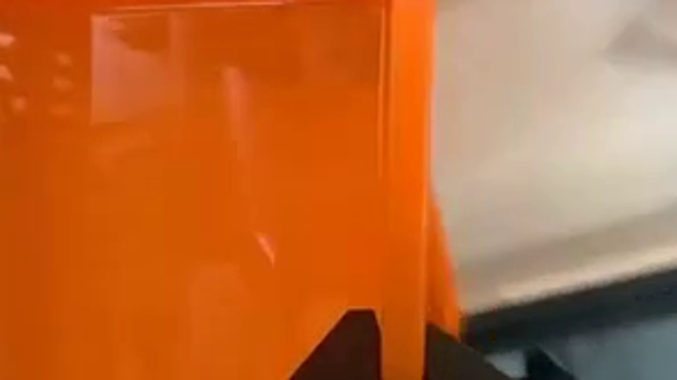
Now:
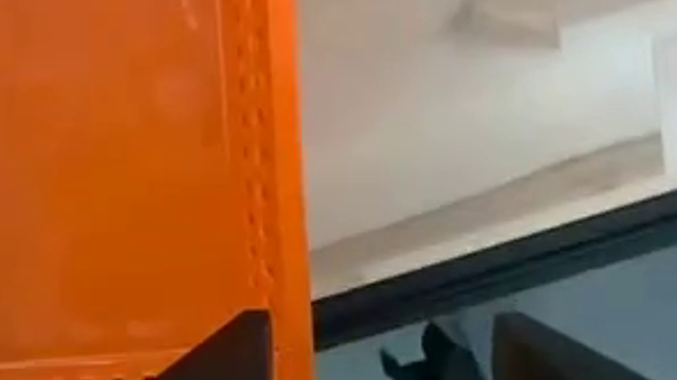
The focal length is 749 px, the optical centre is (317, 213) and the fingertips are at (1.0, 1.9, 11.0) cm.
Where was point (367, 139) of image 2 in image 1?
[515, 160]
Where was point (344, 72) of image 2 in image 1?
[497, 89]
